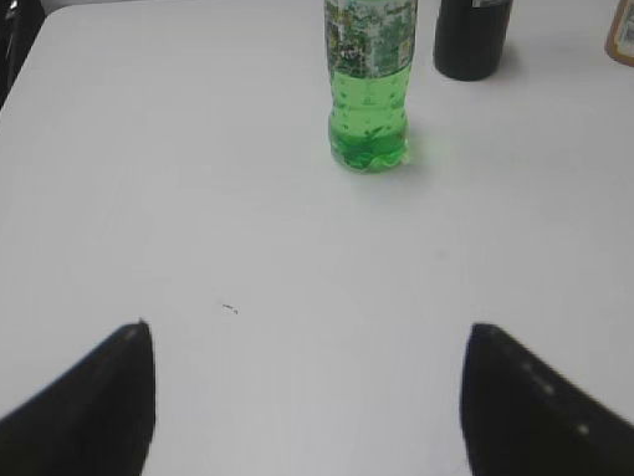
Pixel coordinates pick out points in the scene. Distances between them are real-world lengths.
[request] What is the Euclidean distance between the point at column 139, row 190 and the point at column 330, row 22?
[reply] 20 cm.
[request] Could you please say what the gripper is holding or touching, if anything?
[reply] The gripper does not appear to be holding or touching anything.
[request] How far is it from the point located at column 480, row 0 over to the point at column 405, row 351?
[reply] 29 cm.
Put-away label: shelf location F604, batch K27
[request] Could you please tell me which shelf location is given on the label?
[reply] F604
[request] Given the point at column 468, row 126 and the point at column 405, row 351, return the one closer to the camera.
[reply] The point at column 405, row 351.
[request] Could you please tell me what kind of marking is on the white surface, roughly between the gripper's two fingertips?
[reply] A small dark mark
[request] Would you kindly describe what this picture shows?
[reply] A white surface is seen from above with a green bottle and a dark cylindrical object near the top edge, part of a brown-edged item in the top right corner, and two blurry dark gripper tips at the bottom.
